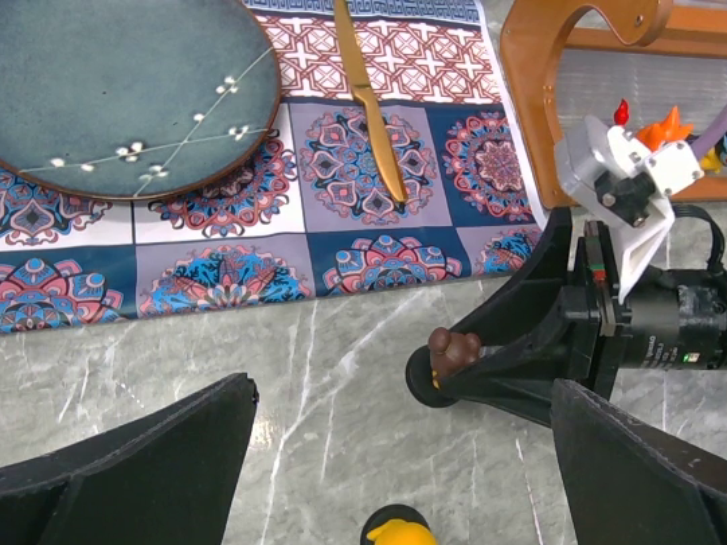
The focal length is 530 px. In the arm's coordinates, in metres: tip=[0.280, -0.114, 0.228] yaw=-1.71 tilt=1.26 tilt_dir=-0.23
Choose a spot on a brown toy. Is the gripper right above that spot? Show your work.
Brown toy: at (456, 350)
Where the gripper would land: (327, 466)
Error right in the picture ≈ 0.070 m
Error up in the picture ≈ 0.067 m
Picture right, in the arm's axes = (cos(yaw), sin(yaw)) = (cos(-1.71), sin(-1.71)) = (-0.139, -0.990)
Picture up, in the arm's axes = (-sin(yaw), cos(yaw)) = (0.990, -0.139)
Move = error right · picture right + error up · picture up = 0.070 · (-0.139, -0.990) + 0.067 · (0.990, -0.139) = (0.057, -0.079) m
Target = tip + move = (0.280, -0.114) + (0.057, -0.079) = (0.337, -0.193) m
Distance to move = √(0.057² + (-0.079)²) = 0.097 m
Lined up (within 0.02 m)? 0.097 ≥ 0.02, so no
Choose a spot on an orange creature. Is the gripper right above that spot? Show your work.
Orange creature: at (668, 131)
Where the gripper would land: (327, 466)
Error right in the picture ≈ 0.230 m
Error up in the picture ≈ 0.247 m
Picture right, in the arm's axes = (cos(yaw), sin(yaw)) = (cos(-1.71), sin(-1.71)) = (-0.139, -0.990)
Picture up, in the arm's axes = (-sin(yaw), cos(yaw)) = (0.990, -0.139)
Move = error right · picture right + error up · picture up = 0.230 · (-0.139, -0.990) + 0.247 · (0.990, -0.139) = (0.213, -0.262) m
Target = tip + move = (0.280, -0.114) + (0.213, -0.262) = (0.493, -0.376) m
Distance to move = √(0.213² + (-0.262)²) = 0.338 m
Lined up (within 0.02 m)? 0.338 ≥ 0.02, so no
